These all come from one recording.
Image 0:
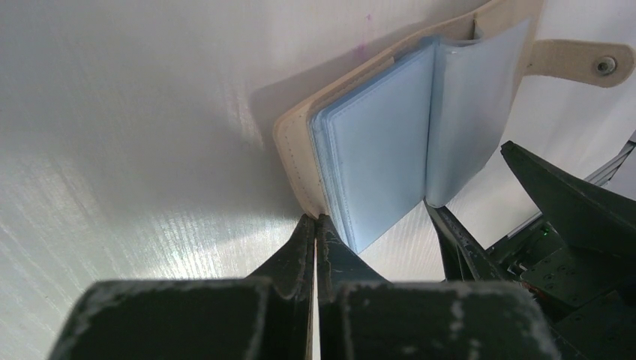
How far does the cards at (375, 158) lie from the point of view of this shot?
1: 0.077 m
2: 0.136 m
2
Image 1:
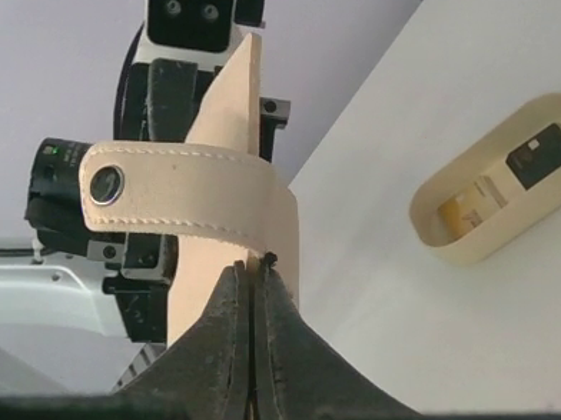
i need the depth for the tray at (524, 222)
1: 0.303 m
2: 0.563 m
2
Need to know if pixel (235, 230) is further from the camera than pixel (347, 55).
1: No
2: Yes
1
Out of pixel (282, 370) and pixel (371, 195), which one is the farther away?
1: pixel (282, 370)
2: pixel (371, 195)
2
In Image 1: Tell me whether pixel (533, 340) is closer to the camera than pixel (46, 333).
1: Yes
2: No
1
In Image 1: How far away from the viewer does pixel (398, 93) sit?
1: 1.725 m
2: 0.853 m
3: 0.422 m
2
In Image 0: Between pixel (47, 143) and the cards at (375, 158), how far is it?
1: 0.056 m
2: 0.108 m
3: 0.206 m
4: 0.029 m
2
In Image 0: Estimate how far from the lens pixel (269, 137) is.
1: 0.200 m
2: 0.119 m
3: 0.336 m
2
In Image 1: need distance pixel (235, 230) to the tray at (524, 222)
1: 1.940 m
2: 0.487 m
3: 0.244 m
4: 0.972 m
2
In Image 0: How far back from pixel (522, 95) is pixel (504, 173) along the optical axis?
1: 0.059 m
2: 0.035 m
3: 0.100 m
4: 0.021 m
1
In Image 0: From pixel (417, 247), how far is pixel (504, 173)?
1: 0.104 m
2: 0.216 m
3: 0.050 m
1
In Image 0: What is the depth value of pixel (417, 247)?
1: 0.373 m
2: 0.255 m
2
